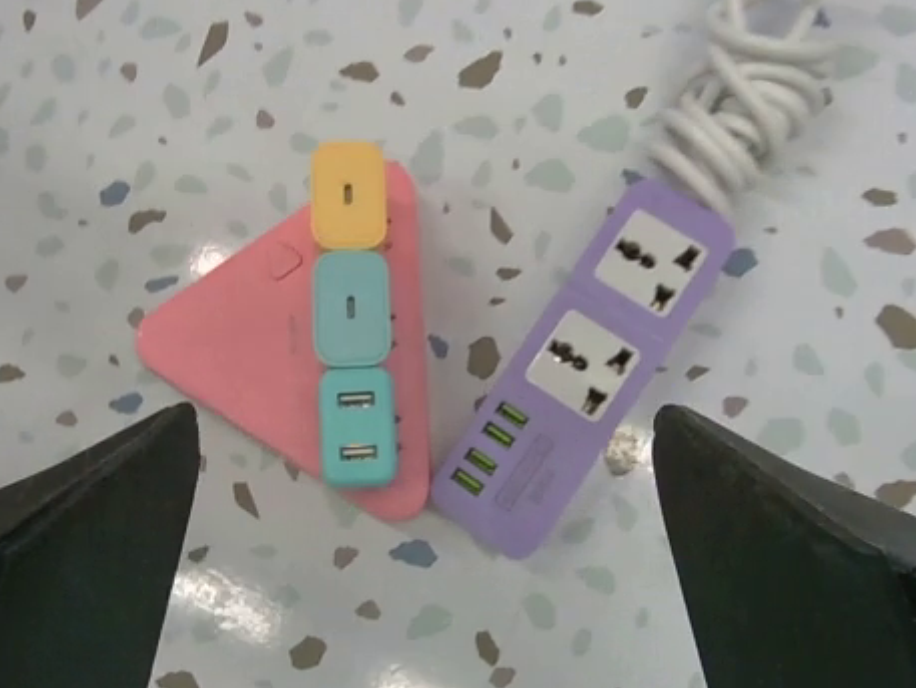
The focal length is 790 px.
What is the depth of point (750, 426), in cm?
32.9
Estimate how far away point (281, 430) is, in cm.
31.2
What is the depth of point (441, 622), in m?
0.33
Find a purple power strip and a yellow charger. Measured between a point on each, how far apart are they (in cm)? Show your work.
Purple power strip: at (608, 329), depth ≈ 31.0 cm
Yellow charger: at (345, 189), depth ≈ 29.1 cm
Offset across the image ≈ 11.3 cm
Depth offset = 31.0 - 29.1 = 1.9 cm
Straight-line distance = √(offset across the image² + depth offset²) = √(11.3² + 1.9²) = 11.5 cm
